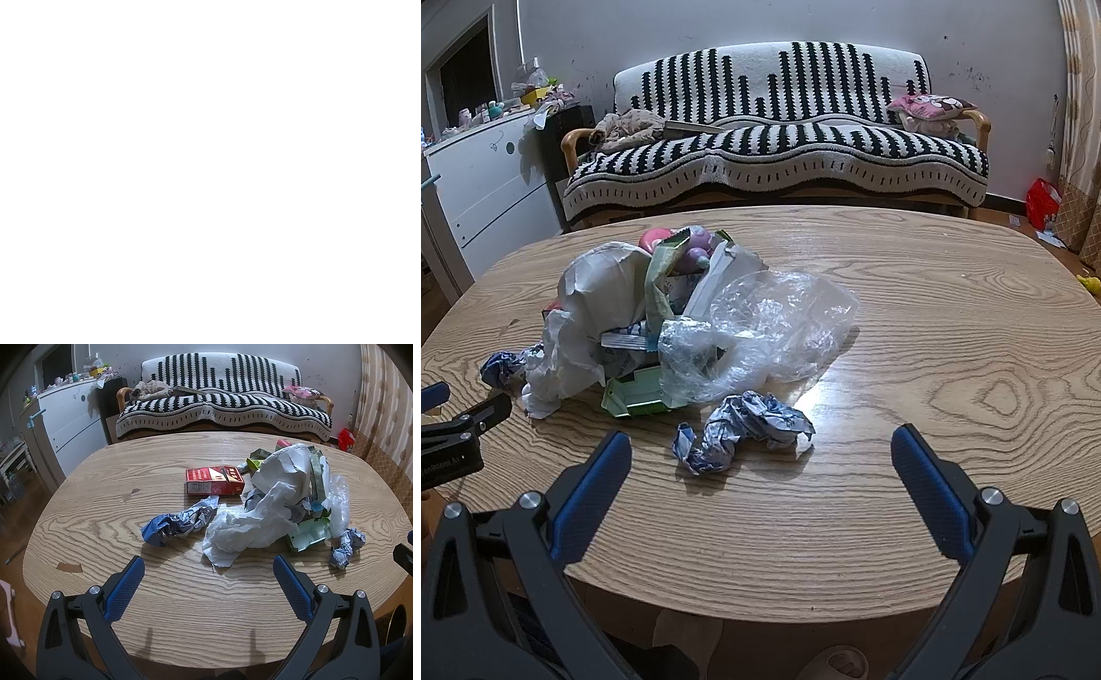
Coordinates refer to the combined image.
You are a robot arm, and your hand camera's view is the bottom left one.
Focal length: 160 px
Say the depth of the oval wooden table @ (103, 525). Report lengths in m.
The camera is 0.220 meters from the oval wooden table @ (103, 525).

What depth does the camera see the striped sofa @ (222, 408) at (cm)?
Estimated at 82.7 centimeters.

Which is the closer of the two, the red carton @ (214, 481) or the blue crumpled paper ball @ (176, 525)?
The blue crumpled paper ball is nearer.

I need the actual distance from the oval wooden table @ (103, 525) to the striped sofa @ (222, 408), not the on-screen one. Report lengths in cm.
Around 92.6 centimeters, point to point.

